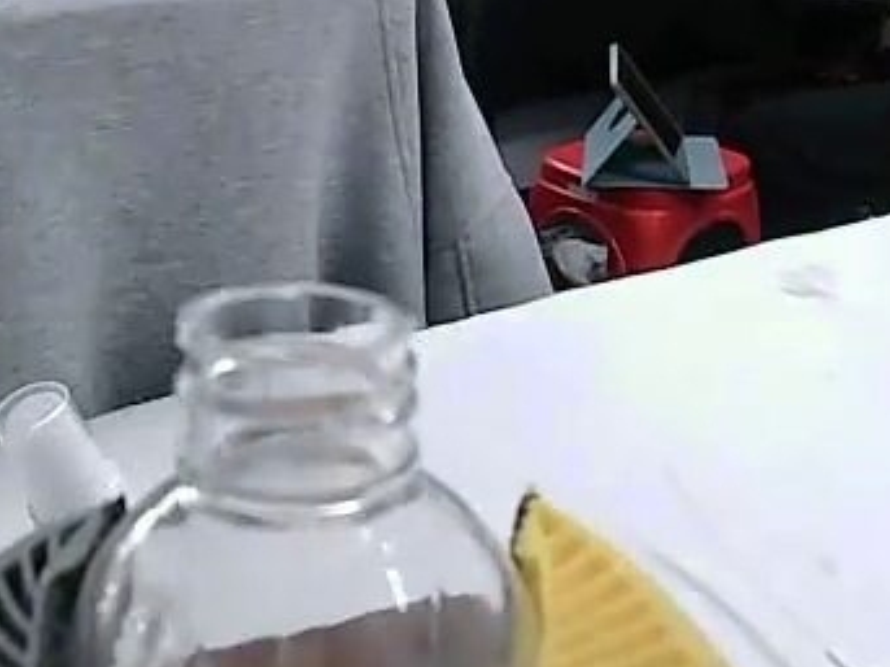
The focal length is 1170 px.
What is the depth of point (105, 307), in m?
0.55
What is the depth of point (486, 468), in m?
0.46
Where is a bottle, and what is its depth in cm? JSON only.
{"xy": [304, 631], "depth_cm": 9.6}
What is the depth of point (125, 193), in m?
0.54
